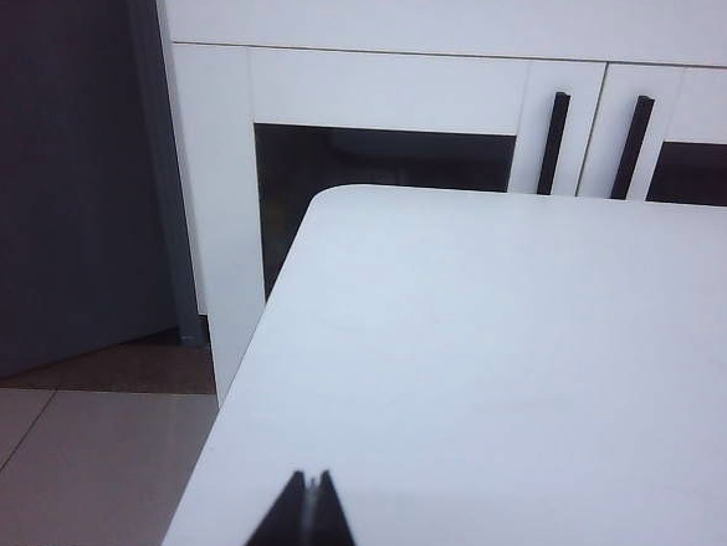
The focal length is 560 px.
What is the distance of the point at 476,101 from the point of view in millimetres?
532

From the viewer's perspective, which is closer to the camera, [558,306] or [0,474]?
[558,306]

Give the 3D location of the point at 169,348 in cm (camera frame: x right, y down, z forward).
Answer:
(-53.4, 20.9, 156.5)

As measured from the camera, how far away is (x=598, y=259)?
0.424 meters

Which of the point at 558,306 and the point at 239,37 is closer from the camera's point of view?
the point at 558,306

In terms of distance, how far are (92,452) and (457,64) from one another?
1.161 m

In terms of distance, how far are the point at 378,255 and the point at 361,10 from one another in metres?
0.233

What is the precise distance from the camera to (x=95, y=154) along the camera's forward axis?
1.248m

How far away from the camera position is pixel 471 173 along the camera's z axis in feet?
1.872

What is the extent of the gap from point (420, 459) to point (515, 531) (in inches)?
1.92

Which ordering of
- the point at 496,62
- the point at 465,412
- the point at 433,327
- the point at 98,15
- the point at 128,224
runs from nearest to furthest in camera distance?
1. the point at 465,412
2. the point at 433,327
3. the point at 496,62
4. the point at 98,15
5. the point at 128,224

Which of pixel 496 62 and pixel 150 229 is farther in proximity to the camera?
pixel 150 229

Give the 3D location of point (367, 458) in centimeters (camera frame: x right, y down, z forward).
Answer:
(0.2, 8.3, 25.6)

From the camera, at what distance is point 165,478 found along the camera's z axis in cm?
119.9

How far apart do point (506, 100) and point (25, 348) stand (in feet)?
4.413

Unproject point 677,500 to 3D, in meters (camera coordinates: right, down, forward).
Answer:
(0.134, 0.097, 0.242)

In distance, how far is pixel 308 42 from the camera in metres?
0.513

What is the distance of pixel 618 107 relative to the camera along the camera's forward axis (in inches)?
20.81

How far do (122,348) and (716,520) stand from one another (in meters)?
1.553

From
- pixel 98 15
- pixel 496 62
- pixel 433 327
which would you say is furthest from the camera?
pixel 98 15

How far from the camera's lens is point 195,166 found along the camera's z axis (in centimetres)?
57.5

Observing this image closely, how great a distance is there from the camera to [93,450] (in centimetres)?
125.6

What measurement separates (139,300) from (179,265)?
0.480ft
